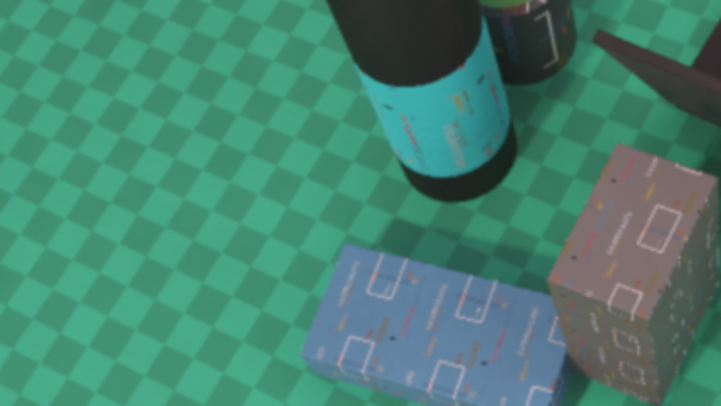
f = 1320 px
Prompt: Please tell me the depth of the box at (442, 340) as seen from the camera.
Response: 863 mm.

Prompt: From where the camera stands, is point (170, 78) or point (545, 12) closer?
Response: Point (545, 12).

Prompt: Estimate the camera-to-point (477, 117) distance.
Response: 869 mm.

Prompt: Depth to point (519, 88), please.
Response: 984 mm.

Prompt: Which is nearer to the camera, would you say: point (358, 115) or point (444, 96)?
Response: Point (444, 96).

